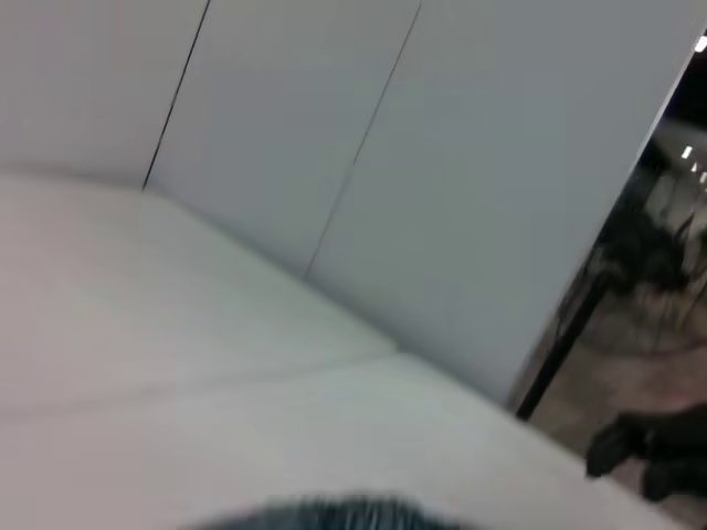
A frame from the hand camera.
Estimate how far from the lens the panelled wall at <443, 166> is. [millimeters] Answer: The depth is 902 millimeters.
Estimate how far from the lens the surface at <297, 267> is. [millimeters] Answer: The depth is 1010 millimeters.
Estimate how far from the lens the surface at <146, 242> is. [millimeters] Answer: The depth is 879 millimeters.
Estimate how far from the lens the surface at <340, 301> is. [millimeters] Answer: The depth is 979 millimeters.
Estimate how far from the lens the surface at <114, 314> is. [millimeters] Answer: The depth is 644 millimeters.
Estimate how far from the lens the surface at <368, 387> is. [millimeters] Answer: The depth is 723 millimeters.
